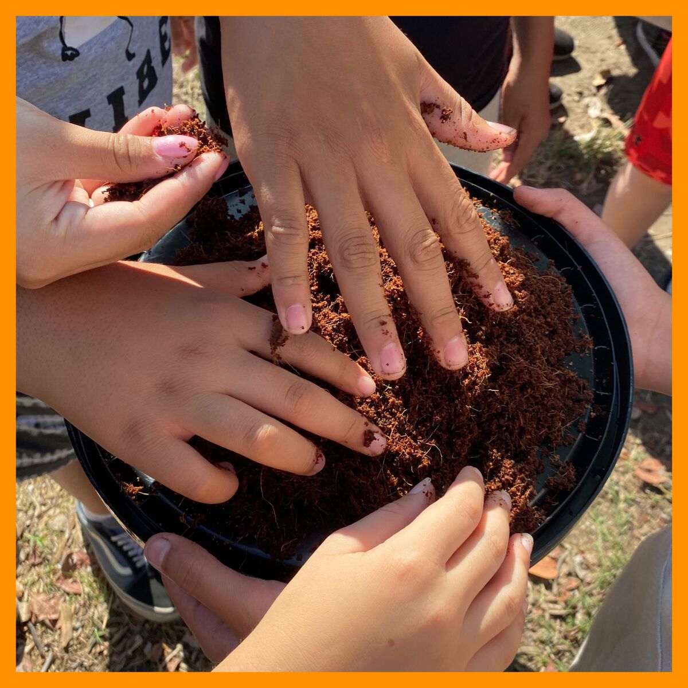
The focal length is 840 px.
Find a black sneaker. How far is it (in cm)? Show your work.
Location: (127, 568)
Opposite edges: (78, 502), (167, 620)
Span in pixels = √((167 - 78)² + (620 - 502)²) = 148 px
Real span ≈ 15.2 cm
Depth = focal length × real span / span in pixels = 840 × 15.2 / 148 = 86.3 cm
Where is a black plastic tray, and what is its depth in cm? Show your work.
Location: (583, 452)
Opposite edges: (100, 493), (625, 328)
Span in pixels = √((625 - 100)² + (493 - 328)²) = 550 px
Real span ≈ 34.7 cm
Depth = focal length × real span / span in pixels = 840 × 34.7 / 550 = 53.0 cm
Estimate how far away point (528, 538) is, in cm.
49.2
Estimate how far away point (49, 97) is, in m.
0.606
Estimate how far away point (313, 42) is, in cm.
50.0
